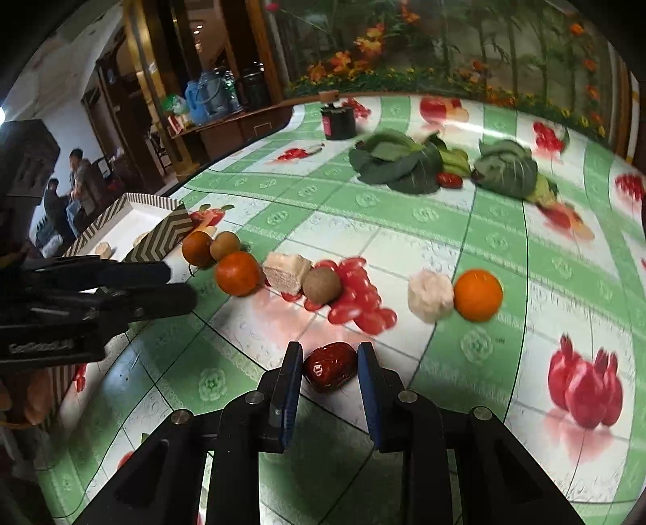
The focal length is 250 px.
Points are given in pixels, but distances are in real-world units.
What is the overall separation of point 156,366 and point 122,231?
0.944 feet

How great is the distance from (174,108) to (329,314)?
2.04 meters

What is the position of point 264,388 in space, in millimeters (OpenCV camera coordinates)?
(-22, 46, 82)

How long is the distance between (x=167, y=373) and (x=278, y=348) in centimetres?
8.5

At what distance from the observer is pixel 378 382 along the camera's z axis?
82mm

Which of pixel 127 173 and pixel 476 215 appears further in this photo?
pixel 127 173

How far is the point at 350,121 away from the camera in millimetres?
374

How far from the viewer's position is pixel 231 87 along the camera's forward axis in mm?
1238

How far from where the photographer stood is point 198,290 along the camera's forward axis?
0.19 metres

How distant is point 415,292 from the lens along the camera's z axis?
0.427 ft

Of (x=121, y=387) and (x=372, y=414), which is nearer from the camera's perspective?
(x=372, y=414)

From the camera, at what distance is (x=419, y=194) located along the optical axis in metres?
0.23

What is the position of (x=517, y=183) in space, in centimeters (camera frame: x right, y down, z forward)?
(20.4, -9.0, 19.5)

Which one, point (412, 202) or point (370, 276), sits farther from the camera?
point (412, 202)

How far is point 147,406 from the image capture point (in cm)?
11.7

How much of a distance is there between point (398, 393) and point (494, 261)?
5.51 inches

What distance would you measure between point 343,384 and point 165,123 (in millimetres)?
2358

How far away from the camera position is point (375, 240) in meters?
0.19

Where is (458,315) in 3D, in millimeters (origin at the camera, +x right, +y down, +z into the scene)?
(82, 30, 132)

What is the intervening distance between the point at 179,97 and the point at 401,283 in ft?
6.80

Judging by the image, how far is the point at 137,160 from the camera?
2.59 m

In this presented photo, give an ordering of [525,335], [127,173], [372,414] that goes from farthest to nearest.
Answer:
[127,173] > [525,335] > [372,414]

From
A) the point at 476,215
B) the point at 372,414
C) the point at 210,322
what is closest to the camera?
the point at 372,414
